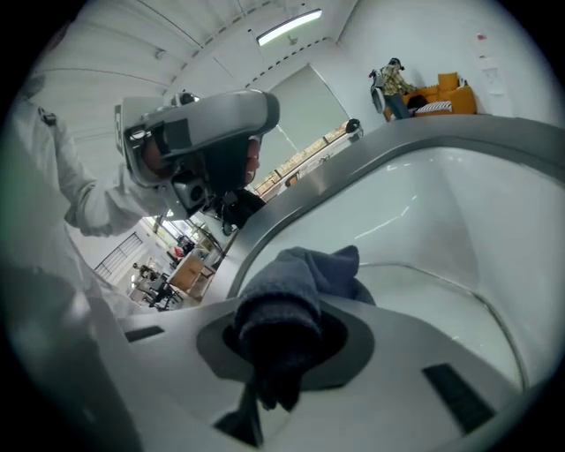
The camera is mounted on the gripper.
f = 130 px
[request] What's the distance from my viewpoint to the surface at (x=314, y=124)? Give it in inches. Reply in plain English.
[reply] The distance between the lens and the surface at (x=314, y=124) is 116.1 inches.
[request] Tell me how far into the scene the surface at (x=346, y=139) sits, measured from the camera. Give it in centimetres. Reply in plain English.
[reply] The z-distance from the camera to the surface at (x=346, y=139) is 288.2 centimetres.
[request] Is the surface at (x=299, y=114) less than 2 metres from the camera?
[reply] no
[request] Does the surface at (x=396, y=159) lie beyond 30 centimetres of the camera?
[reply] no
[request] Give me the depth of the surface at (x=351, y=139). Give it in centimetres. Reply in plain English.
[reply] In camera coordinates, the surface at (x=351, y=139) has a depth of 286.2 centimetres.
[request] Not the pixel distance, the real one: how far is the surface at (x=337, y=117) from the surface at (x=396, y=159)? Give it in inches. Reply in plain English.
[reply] The real-world distance between the surface at (x=337, y=117) and the surface at (x=396, y=159) is approximately 155.9 inches.
